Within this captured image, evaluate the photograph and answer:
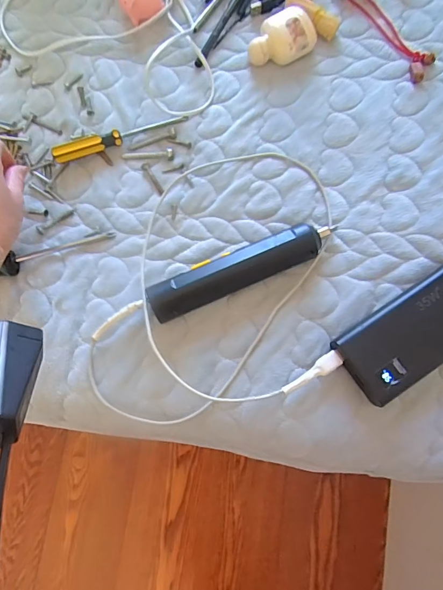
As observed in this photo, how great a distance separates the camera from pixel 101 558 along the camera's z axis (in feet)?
2.365

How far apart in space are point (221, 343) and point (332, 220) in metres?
0.161

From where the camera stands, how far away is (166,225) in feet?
1.263

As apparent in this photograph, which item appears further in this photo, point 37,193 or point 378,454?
point 37,193

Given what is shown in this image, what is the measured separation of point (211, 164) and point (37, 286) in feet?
0.683

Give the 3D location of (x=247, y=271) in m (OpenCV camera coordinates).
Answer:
(0.023, -0.021, 0.346)

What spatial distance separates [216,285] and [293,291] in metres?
0.074

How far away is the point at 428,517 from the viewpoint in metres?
0.622

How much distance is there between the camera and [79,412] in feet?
1.182

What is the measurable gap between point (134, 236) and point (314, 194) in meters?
0.183

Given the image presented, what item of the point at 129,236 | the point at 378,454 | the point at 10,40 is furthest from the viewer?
the point at 10,40

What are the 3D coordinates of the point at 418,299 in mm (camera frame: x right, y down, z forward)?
(169, 4, 335)

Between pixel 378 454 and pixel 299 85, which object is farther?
pixel 299 85

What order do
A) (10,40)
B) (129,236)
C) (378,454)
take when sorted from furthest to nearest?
(10,40), (129,236), (378,454)

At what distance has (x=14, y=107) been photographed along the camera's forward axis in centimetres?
42.0

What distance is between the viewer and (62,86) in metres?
0.426

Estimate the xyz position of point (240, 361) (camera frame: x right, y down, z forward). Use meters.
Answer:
(0.017, 0.060, 0.350)

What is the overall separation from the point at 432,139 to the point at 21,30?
1.538 feet

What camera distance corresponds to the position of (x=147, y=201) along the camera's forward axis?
1.286ft

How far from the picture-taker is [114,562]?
719mm

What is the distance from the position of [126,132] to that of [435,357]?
0.367 metres

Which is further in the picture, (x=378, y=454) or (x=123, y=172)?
(x=123, y=172)

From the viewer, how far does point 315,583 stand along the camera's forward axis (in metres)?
0.726
